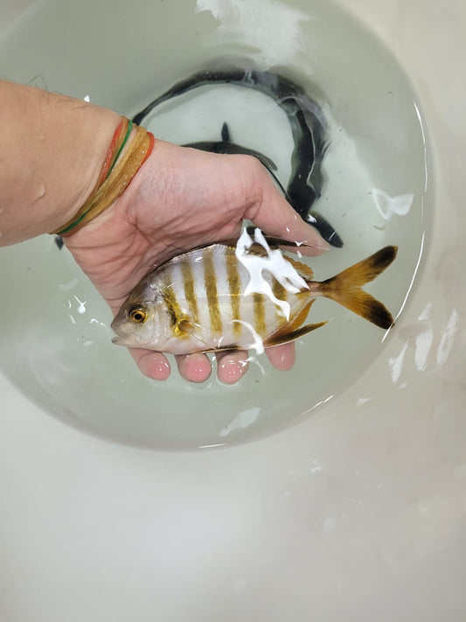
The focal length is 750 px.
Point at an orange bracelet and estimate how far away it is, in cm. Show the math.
Pixel: (113, 174)
Opposite edges: (65, 235), (144, 128)
Apparent size = √((144 − 65)² + (235 − 128)²) = 133 px
Real size ≈ 6.6 cm
Distance from the camera = focal length × real size / apparent size = 750 × 6.6 / 133 = 37.2 cm
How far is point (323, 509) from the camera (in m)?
0.388
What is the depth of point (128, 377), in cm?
44.3
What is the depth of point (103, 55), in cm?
44.8
